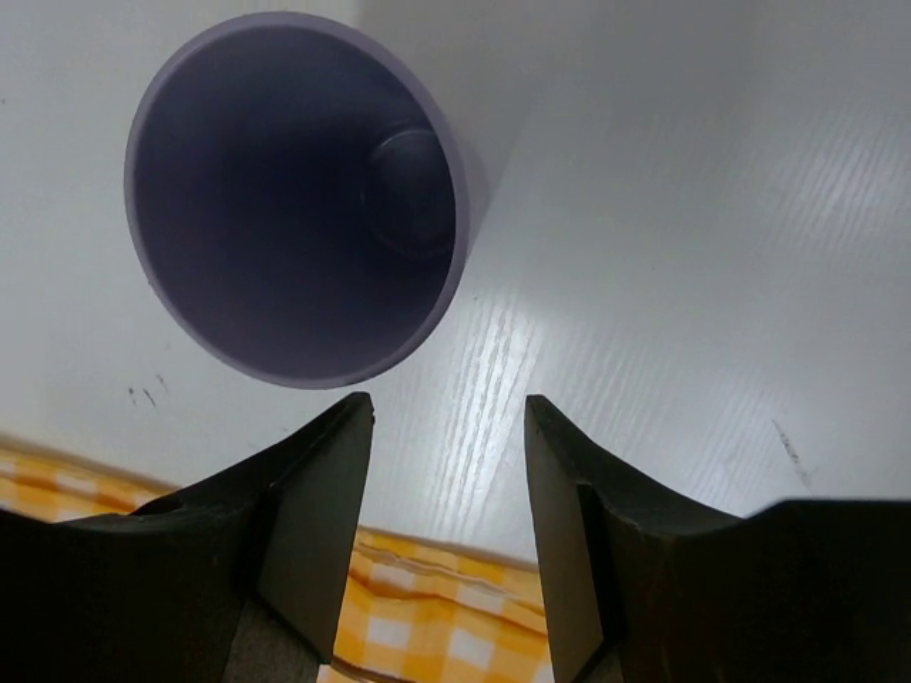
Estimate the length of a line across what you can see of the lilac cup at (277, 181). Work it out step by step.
Real size ≈ 8.4 cm
Opposite edges: (162, 66), (430, 333)
Size in the image = √((430 - 162)² + (333 - 66)²) = 378 px
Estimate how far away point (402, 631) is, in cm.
31.2
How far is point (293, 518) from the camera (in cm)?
8.6
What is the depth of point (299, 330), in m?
0.17
